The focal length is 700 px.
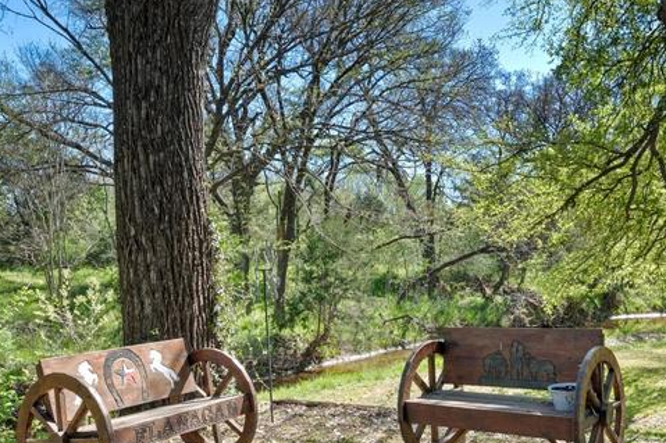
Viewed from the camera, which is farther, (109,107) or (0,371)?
(109,107)

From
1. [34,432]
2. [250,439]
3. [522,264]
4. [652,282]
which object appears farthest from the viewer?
[522,264]

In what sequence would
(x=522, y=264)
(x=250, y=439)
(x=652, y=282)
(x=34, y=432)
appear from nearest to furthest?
1. (x=250, y=439)
2. (x=34, y=432)
3. (x=652, y=282)
4. (x=522, y=264)

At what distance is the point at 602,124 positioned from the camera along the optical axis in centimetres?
781

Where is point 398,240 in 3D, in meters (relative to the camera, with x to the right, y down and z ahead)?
(1.35, 0.40, 13.94)

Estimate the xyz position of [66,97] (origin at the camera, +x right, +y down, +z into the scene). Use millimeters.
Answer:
(-4629, -2144, 13144)

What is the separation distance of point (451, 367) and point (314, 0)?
32.1 feet

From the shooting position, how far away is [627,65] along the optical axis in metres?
7.11

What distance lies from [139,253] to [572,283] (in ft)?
18.8

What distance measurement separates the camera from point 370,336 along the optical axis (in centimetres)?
1344

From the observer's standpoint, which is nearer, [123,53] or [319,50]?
[123,53]

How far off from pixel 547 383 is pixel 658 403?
3.55 metres

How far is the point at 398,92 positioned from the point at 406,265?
350 cm

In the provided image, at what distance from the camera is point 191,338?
569 cm

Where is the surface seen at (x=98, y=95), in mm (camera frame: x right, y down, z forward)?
(-4080, -2202, 13126)

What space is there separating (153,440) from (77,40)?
10.2 m

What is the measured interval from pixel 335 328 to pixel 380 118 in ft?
14.0

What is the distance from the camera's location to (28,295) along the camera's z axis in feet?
31.3

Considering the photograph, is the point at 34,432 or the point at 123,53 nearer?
the point at 123,53

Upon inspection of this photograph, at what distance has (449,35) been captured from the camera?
14.0m

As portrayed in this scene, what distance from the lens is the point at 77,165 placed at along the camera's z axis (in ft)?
42.8

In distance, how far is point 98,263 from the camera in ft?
45.1

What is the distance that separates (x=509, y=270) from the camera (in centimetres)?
1491
